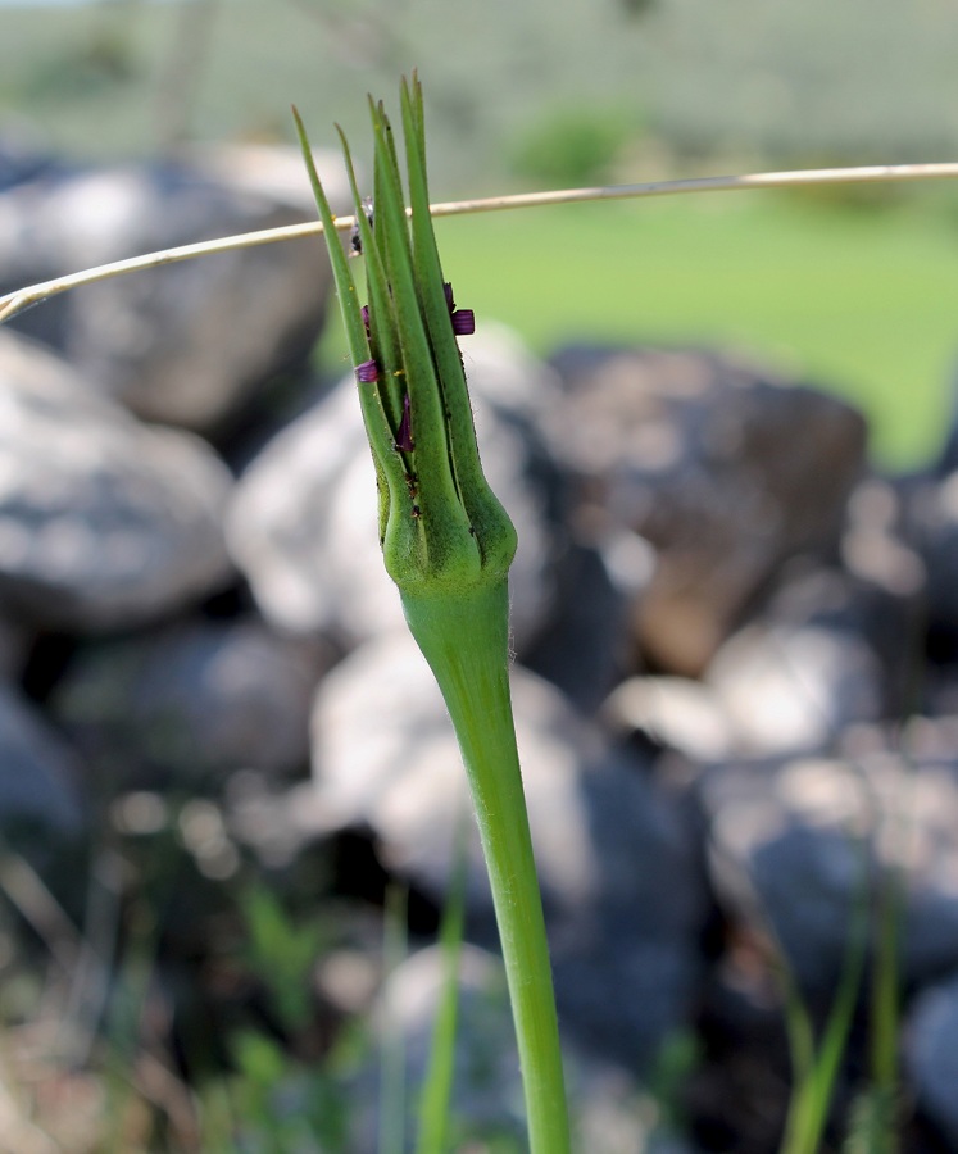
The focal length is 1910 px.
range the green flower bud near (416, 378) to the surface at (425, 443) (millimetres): 6
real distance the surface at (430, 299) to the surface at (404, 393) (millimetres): 9
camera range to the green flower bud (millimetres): 181
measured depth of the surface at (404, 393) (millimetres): 182
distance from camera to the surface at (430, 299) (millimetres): 181
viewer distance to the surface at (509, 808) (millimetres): 188
